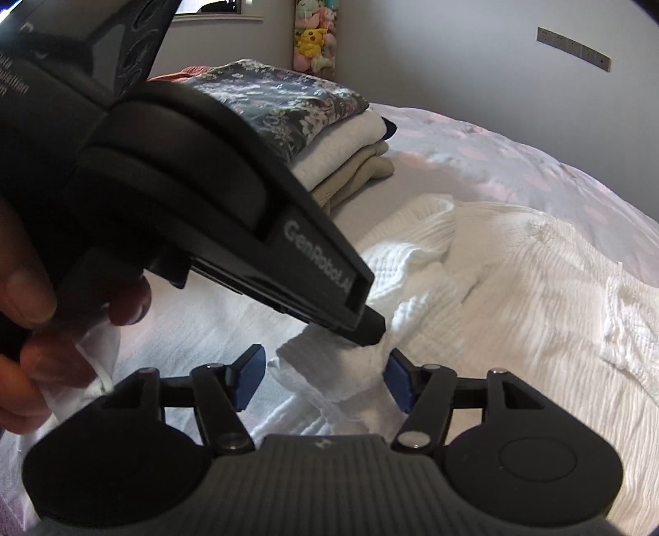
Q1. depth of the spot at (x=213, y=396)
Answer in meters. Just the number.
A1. 0.075

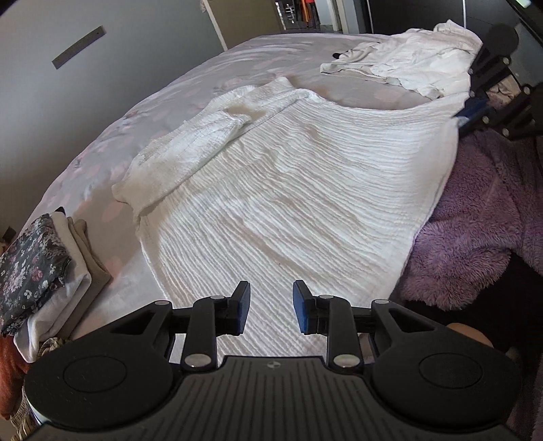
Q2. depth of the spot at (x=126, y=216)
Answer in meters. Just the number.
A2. 0.464

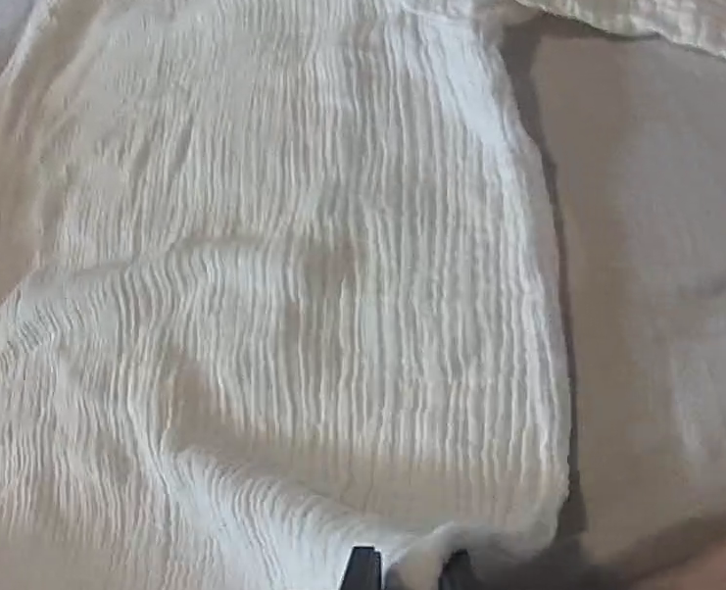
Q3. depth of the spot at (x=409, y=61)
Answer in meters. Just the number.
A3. 0.359

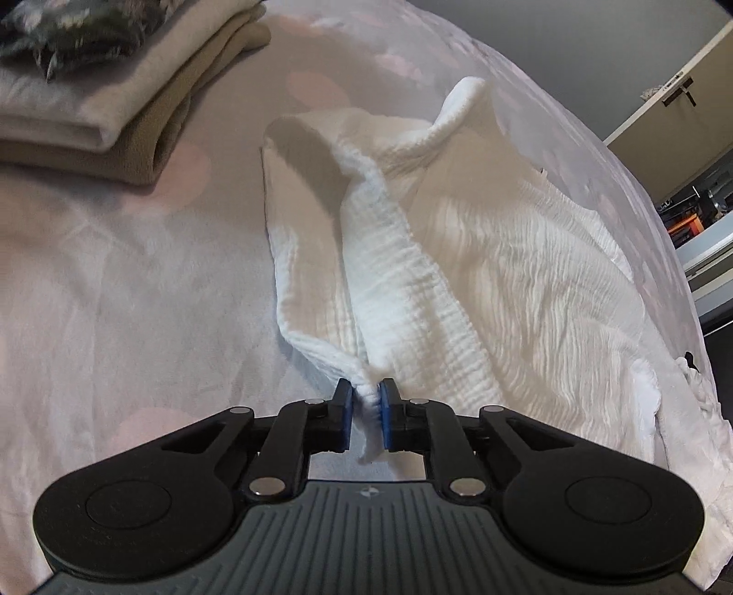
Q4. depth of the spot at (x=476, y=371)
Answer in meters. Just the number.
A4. 0.171

